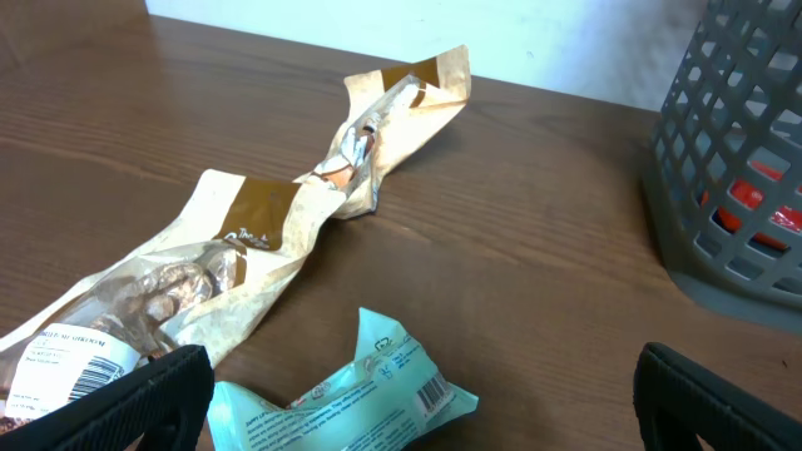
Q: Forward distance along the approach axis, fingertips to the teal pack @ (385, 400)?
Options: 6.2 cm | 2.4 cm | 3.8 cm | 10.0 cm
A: 6.2 cm
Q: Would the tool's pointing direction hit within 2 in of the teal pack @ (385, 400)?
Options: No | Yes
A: No
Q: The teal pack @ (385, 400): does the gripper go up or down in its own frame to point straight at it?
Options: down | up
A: down
